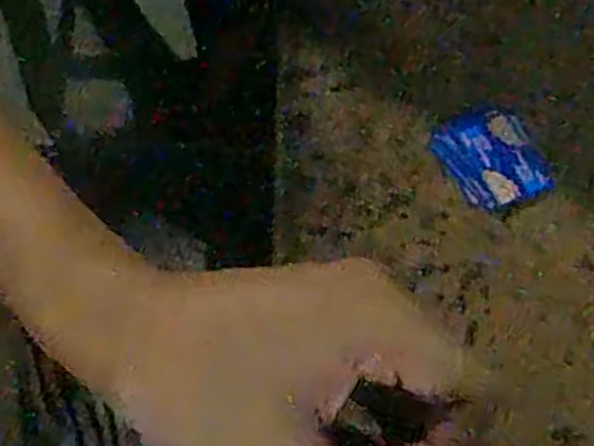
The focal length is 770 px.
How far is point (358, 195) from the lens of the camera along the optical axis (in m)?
0.42

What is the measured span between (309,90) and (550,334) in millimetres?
183

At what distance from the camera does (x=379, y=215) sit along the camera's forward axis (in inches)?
16.64

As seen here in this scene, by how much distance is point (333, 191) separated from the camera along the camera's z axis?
0.43m

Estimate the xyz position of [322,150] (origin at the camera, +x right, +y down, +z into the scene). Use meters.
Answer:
(0.014, -0.040, 0.428)

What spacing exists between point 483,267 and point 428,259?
29 mm

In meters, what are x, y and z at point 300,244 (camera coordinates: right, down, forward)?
(0.002, 0.012, 0.427)

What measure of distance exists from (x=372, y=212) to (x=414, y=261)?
3.5 centimetres

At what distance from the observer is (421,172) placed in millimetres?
421

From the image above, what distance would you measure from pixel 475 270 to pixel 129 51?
0.22m

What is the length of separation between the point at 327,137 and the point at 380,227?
58 mm

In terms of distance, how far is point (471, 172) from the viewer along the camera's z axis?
416 mm

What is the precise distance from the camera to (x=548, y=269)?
40.2 cm

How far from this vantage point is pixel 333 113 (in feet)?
1.41

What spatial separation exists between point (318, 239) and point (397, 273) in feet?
0.15

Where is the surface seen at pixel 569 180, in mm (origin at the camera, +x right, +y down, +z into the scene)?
(145, -23, 406)

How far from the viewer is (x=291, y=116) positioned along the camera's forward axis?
43.0 cm

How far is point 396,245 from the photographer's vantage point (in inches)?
16.47
